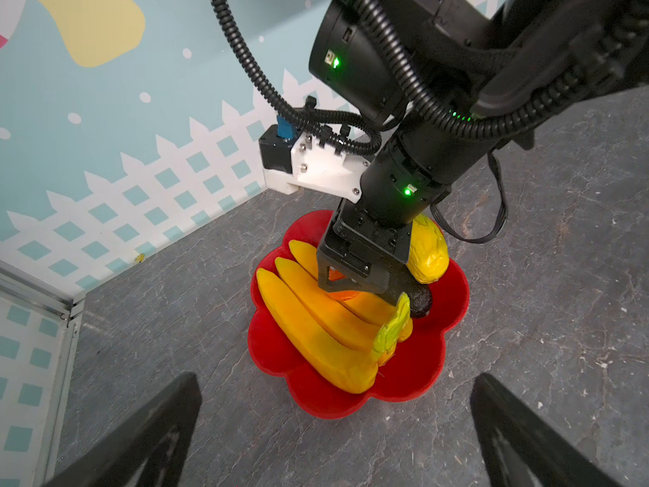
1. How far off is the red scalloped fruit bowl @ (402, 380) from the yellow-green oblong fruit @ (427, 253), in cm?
11.6 centimetres
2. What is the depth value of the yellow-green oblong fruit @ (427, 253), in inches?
10.9 inches
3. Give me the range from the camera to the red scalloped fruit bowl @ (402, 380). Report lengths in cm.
25.4 centimetres
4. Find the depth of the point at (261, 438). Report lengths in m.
0.299 metres
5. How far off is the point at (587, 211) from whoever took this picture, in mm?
338 millimetres
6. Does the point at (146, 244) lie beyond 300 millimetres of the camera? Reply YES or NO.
YES
